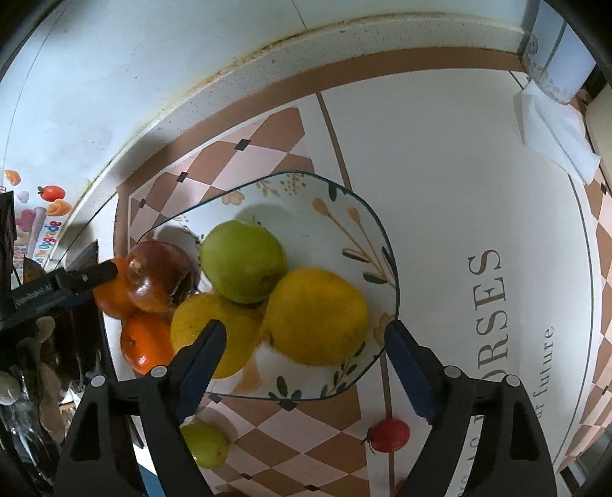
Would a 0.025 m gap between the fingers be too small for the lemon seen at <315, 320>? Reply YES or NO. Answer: YES.
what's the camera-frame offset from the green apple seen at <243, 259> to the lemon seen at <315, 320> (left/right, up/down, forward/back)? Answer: Right by 0.041 m, then down by 0.029 m, then back by 0.023 m.
